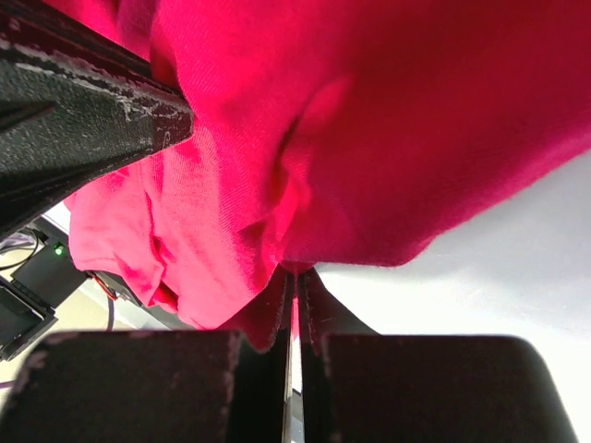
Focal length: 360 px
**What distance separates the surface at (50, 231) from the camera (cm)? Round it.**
42 centimeters

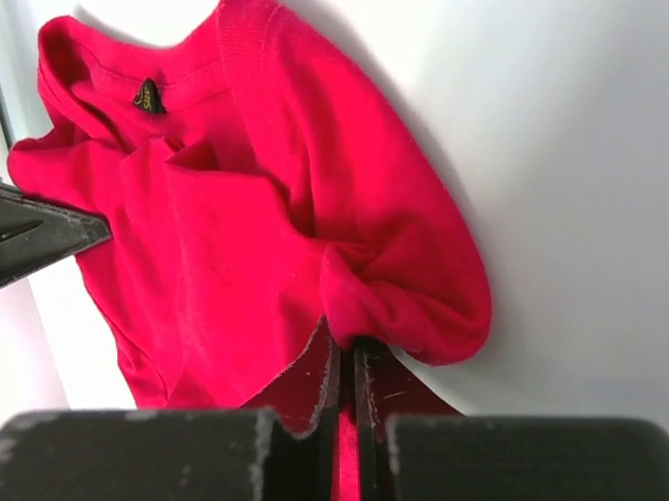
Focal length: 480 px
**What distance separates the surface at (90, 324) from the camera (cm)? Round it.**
43 centimeters

